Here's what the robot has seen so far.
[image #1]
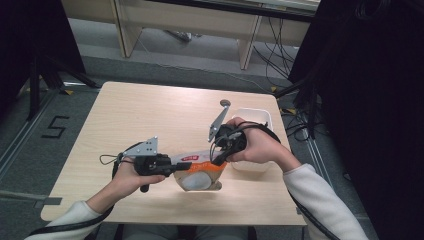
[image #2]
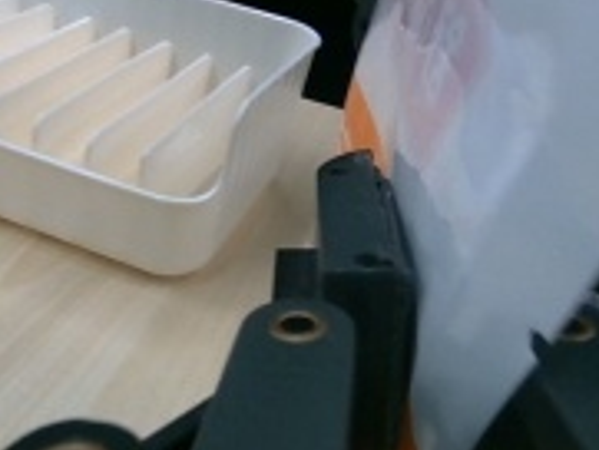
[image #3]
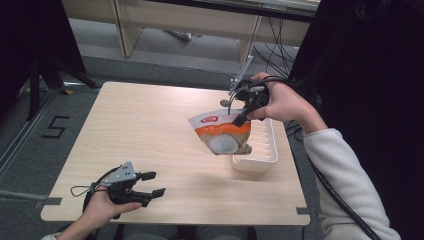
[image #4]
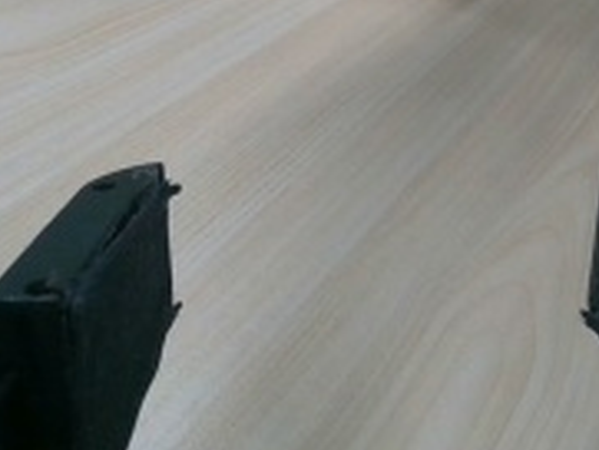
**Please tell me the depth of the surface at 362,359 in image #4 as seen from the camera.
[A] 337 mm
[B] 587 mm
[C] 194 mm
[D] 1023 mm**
[C]

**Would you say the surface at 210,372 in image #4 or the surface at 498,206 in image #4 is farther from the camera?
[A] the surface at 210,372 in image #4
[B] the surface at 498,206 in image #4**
[B]

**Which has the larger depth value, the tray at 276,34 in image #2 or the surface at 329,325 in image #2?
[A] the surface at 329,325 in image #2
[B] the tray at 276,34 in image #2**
[B]

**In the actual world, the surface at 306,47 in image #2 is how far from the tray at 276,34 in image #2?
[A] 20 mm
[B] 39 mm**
[A]

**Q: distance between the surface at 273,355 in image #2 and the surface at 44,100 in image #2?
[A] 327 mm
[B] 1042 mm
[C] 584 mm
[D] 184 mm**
[A]

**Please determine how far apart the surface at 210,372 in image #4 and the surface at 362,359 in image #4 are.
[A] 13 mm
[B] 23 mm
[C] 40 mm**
[C]

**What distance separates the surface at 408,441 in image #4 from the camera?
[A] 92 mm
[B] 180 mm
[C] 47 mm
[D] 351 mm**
[B]

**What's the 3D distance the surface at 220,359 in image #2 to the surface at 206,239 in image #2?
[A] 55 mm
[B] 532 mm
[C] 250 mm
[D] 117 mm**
[A]

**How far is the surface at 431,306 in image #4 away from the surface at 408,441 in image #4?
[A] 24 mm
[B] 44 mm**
[B]

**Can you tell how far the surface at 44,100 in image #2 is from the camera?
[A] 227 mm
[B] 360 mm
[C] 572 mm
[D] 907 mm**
[B]

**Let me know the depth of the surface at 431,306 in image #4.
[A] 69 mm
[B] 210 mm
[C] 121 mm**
[B]

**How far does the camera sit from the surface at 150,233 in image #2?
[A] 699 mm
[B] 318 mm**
[B]

